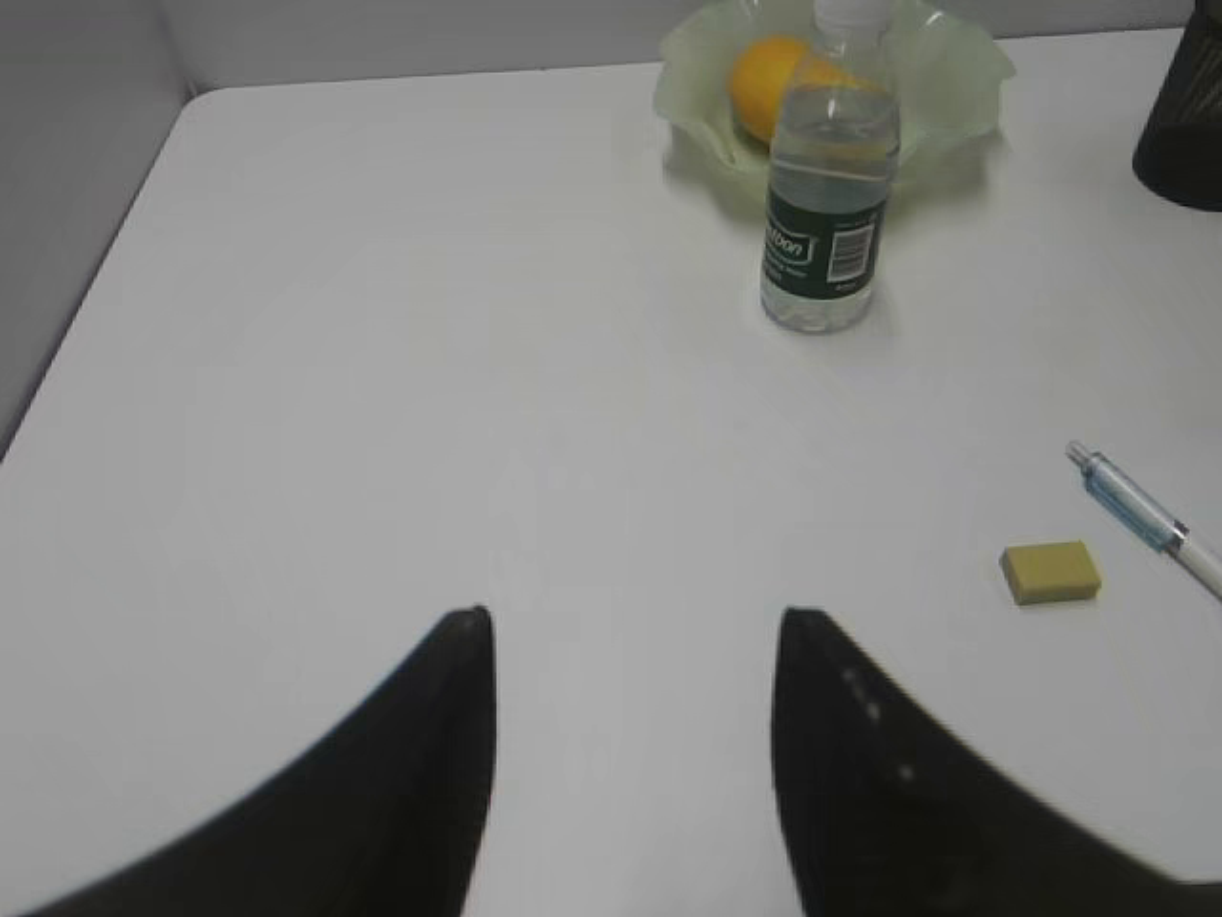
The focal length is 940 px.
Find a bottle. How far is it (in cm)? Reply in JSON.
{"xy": [825, 213], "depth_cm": 43.7}
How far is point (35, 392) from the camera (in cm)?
49.8
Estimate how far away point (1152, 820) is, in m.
0.33
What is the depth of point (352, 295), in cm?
53.3
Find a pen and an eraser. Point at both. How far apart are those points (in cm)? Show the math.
Pen: pixel (1146, 522), depth ≈ 40.0 cm
Eraser: pixel (1051, 570), depth ≈ 38.2 cm
Offset across the image ≈ 5.1 cm
Depth offset = 40.0 − 38.2 = 1.8 cm
Straight-line distance = √(offset across the image² + depth offset²) = √(5.1² + 1.8²) = 5.4 cm
